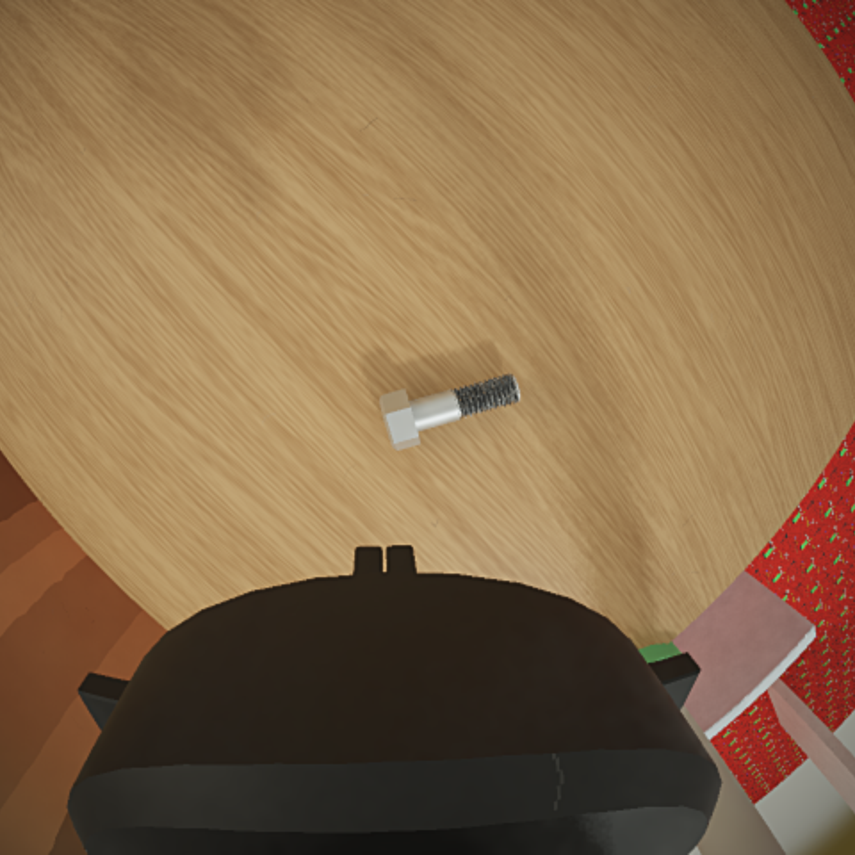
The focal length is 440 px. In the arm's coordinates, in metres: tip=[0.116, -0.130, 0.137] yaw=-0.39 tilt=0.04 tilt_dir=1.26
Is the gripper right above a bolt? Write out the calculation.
Bolt: pixel (442, 408)
Going straight down, the gripper lands at: (381, 450)
Error right in the image ≈ 0.028 m
Error up in the image ≈ 0.026 m
Image right, in the arm's axes = (cos(yaw), sin(yaw)) = (cos(-0.39), sin(-0.39)) = (0.925, -0.380)
Image up, in the arm's axes = (-sin(yaw), cos(yaw)) = (0.380, 0.925)
Move = error right × image right + error up × image up = 0.028 × (0.925, -0.380) + 0.026 × (0.380, 0.925) = (0.036, 0.013) m
Goal = tip + move = (0.116, -0.130) + (0.036, 0.013) = (0.152, -0.117) m
Distance to move = √(0.036² + 0.013²) = 0.038 m
Lined up (within 0.02 m)? 0.038 ≥ 0.02, so no
